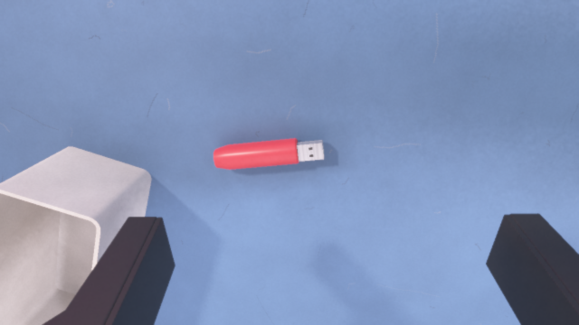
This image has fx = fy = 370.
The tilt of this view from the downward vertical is 23°.
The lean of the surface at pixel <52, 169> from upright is 0°.
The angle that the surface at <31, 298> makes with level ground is 90°.
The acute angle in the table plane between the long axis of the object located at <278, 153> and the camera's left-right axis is 7°.
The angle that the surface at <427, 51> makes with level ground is 0°.
